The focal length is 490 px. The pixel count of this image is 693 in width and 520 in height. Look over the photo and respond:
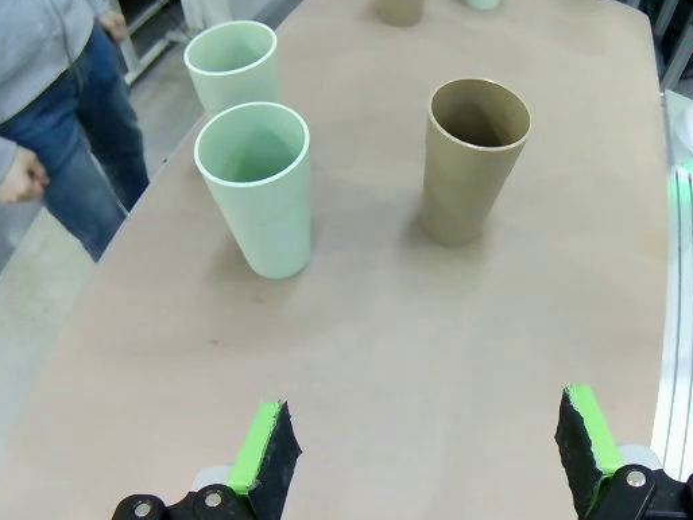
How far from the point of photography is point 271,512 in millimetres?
106

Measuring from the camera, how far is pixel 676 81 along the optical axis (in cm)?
186.2

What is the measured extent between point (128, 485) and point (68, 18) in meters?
0.700

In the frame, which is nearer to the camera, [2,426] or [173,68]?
[2,426]

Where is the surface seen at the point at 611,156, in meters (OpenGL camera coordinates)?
(0.343, 0.135, -0.563)

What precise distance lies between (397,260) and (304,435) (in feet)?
0.640

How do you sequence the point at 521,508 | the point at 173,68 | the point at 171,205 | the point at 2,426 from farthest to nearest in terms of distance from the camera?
the point at 173,68, the point at 2,426, the point at 171,205, the point at 521,508

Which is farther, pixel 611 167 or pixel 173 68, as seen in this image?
pixel 173 68

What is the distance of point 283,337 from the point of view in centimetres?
45.2

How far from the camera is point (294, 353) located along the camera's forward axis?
444 mm

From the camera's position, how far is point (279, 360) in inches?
17.34

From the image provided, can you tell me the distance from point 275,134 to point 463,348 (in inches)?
10.08

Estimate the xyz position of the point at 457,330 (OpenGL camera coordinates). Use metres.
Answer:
(0.105, -0.067, -0.452)

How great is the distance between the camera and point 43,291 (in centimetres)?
153.5

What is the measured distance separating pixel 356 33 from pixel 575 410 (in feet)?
2.278

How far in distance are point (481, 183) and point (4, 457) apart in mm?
533

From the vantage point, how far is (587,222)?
512mm

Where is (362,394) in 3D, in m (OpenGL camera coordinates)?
(0.013, -0.119, -0.424)

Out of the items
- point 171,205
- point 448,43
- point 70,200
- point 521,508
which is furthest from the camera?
point 70,200

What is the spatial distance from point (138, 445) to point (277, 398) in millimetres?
139

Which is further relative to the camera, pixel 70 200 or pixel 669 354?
pixel 70 200

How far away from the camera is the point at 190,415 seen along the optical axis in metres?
0.413

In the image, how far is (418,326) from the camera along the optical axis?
45.4 cm
